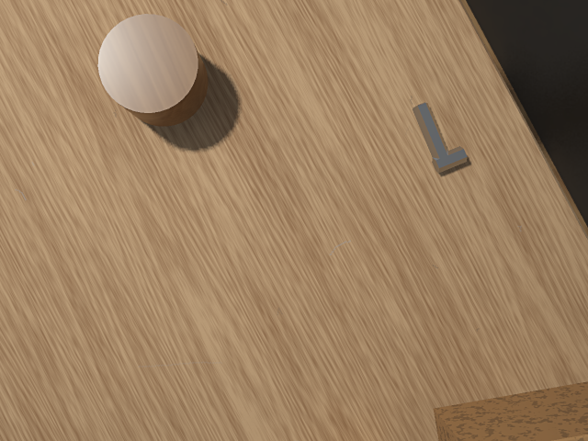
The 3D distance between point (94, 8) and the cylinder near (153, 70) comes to three inches.
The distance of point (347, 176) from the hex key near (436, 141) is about two inches.
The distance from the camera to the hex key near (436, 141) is twelve inches.
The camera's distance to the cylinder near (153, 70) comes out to eleven inches.
